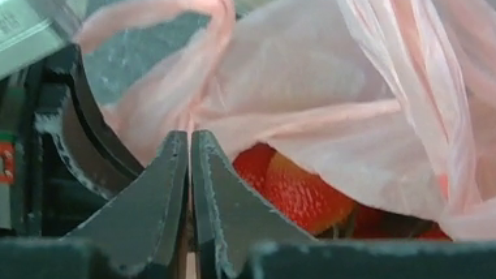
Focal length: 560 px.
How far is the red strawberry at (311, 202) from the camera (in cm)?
22.5
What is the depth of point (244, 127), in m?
0.23
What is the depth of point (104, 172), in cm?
23.2
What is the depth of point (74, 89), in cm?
22.0
